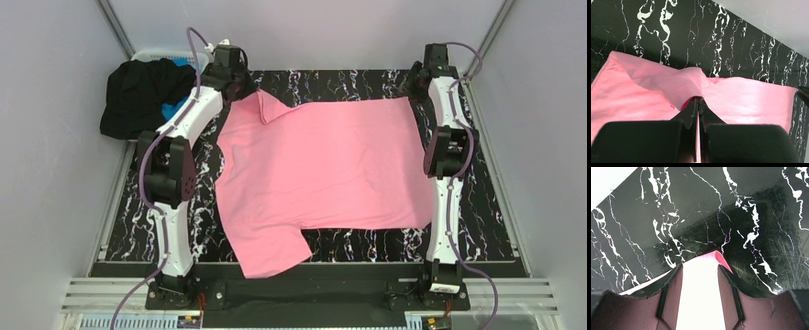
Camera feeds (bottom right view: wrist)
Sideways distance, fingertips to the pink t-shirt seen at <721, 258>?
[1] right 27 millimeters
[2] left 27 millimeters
1
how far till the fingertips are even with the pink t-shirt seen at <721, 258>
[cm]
1.7 centimeters
